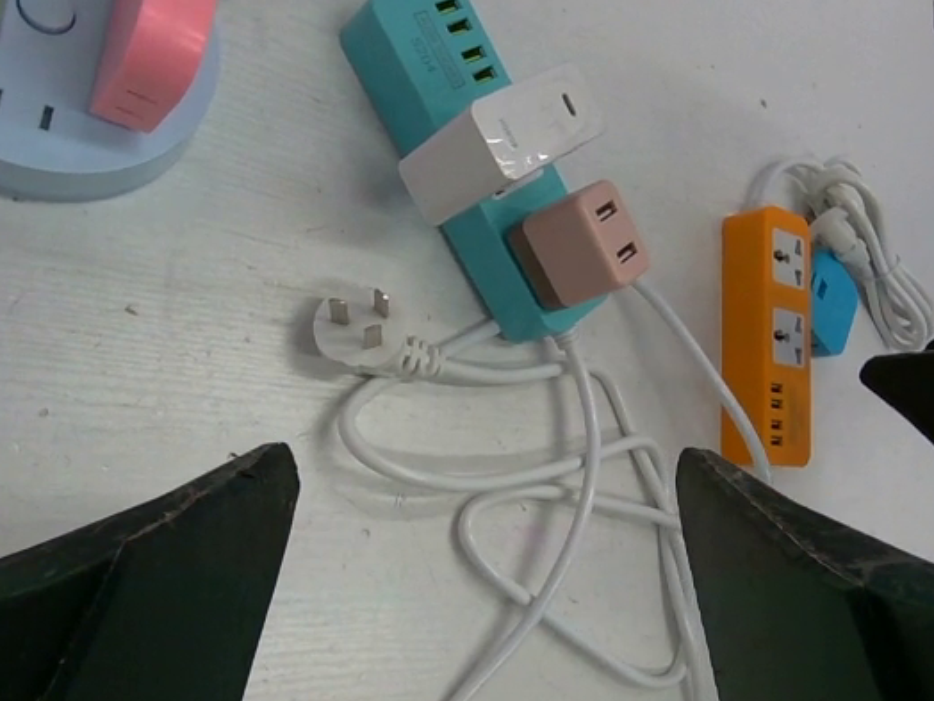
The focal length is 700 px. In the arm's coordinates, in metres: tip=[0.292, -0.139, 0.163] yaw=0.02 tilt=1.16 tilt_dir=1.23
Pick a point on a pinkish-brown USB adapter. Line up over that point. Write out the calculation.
Pinkish-brown USB adapter: pixel (580, 248)
Going straight down, the gripper lands at: (256, 472)
Gap right in the picture ≈ 0.094 m
Gap up in the picture ≈ 0.086 m
Picture right, in the arm's axes = (cos(yaw), sin(yaw)) = (cos(0.02), sin(0.02)) = (1.000, 0.020)
Picture up, in the arm's axes = (-sin(yaw), cos(yaw)) = (-0.020, 1.000)
Move = gap right · picture right + gap up · picture up = 0.094 · (1.000, 0.020) + 0.086 · (-0.020, 1.000) = (0.092, 0.088) m
Target = tip + move = (0.292, -0.139) + (0.092, 0.088) = (0.384, -0.051) m
Distance to move = √(0.092² + 0.088²) = 0.127 m
Lined up before moving (within 0.02 m)? 0.127 ≥ 0.02, so no
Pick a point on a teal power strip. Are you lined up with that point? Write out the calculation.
Teal power strip: pixel (417, 47)
Going straight down, the gripper lands at: (256, 472)
Gap right in the picture ≈ 0.042 m
Gap up in the picture ≈ 0.170 m
Picture right, in the arm's axes = (cos(yaw), sin(yaw)) = (cos(0.02), sin(0.02)) = (1.000, 0.020)
Picture up, in the arm's axes = (-sin(yaw), cos(yaw)) = (-0.020, 1.000)
Move = gap right · picture right + gap up · picture up = 0.042 · (1.000, 0.020) + 0.170 · (-0.020, 1.000) = (0.039, 0.171) m
Target = tip + move = (0.292, -0.139) + (0.039, 0.171) = (0.331, 0.032) m
Distance to move = √(0.039² + 0.171²) = 0.175 m
Lined up (within 0.02 m)? 0.175 ≥ 0.02, so no
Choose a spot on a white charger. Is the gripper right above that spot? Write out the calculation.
White charger: pixel (516, 129)
Going straight down, the gripper lands at: (256, 472)
Gap right in the picture ≈ 0.048 m
Gap up in the picture ≈ 0.113 m
Picture right, in the arm's axes = (cos(yaw), sin(yaw)) = (cos(0.02), sin(0.02)) = (1.000, 0.020)
Picture up, in the arm's axes = (-sin(yaw), cos(yaw)) = (-0.020, 1.000)
Move = gap right · picture right + gap up · picture up = 0.048 · (1.000, 0.020) + 0.113 · (-0.020, 1.000) = (0.046, 0.114) m
Target = tip + move = (0.292, -0.139) + (0.046, 0.114) = (0.338, -0.025) m
Distance to move = √(0.046² + 0.114²) = 0.123 m
Lined up (within 0.02 m)? 0.123 ≥ 0.02, so no
